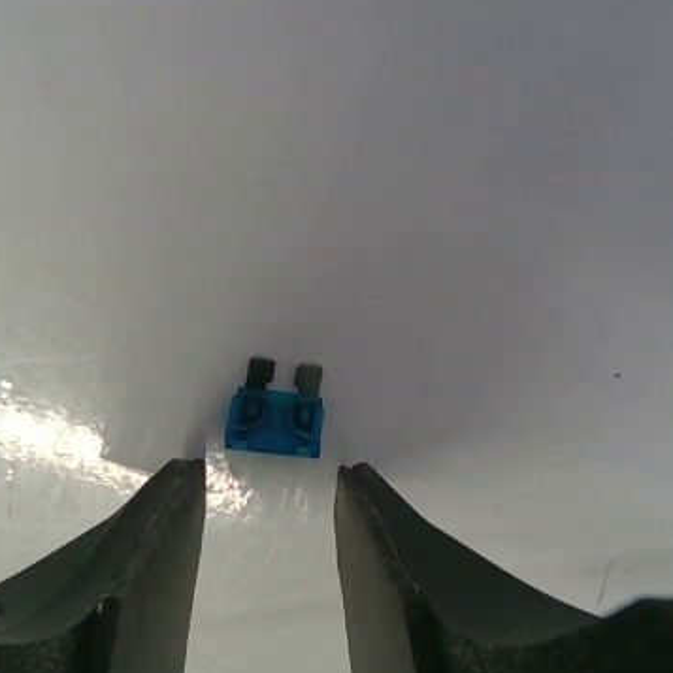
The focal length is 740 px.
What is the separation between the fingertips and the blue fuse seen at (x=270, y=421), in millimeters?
15 mm

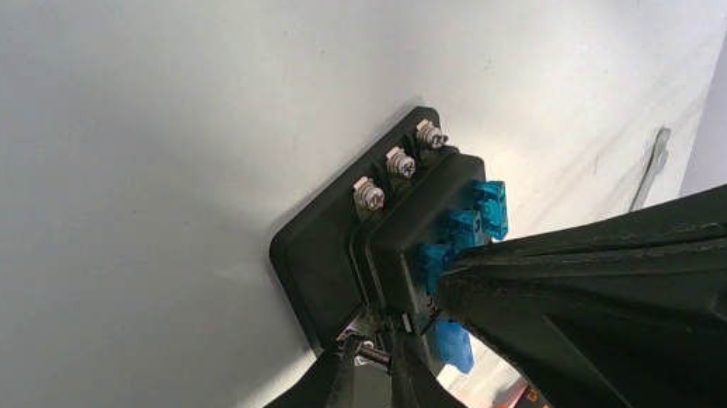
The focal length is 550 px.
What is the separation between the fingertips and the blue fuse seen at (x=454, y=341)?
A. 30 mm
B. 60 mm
A. 30 mm

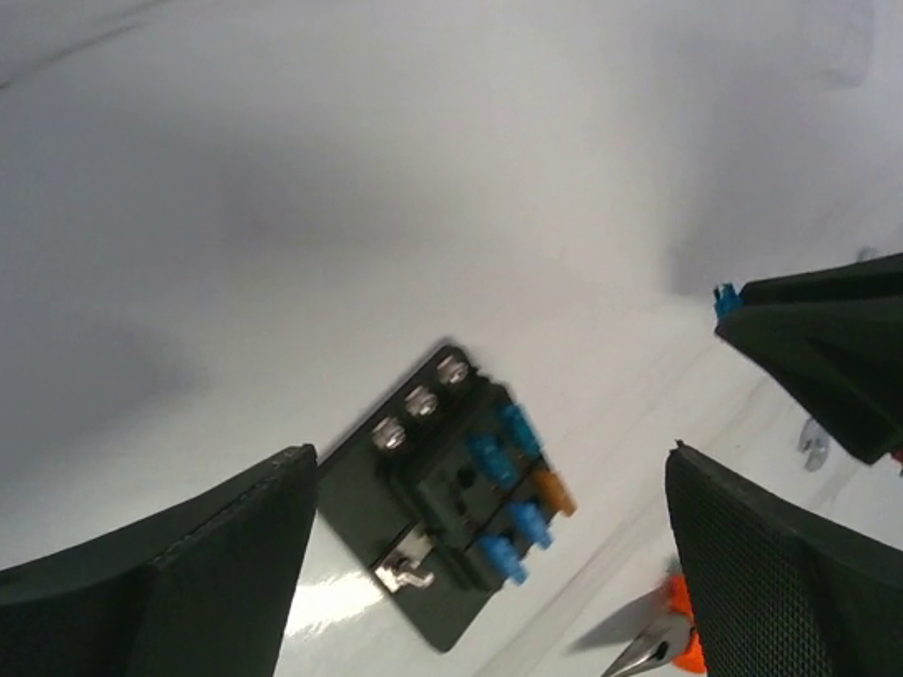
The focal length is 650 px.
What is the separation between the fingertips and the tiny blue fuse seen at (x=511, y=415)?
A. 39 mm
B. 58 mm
B. 58 mm

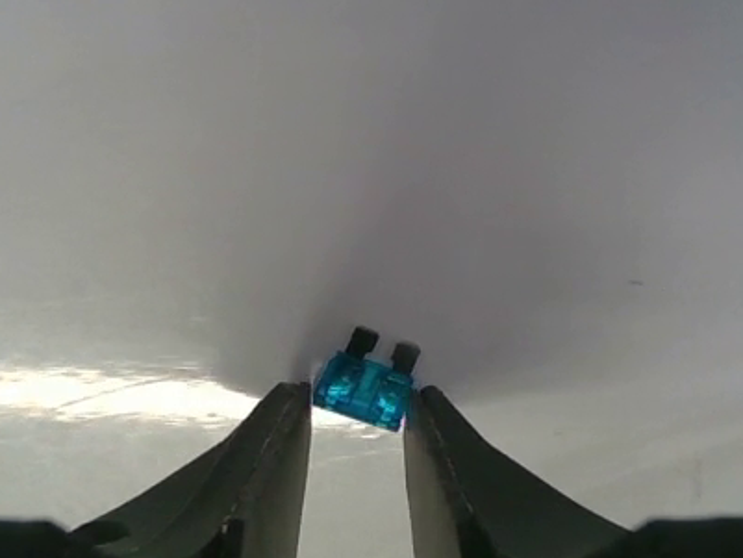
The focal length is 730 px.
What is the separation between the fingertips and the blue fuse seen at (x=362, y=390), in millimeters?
12 mm

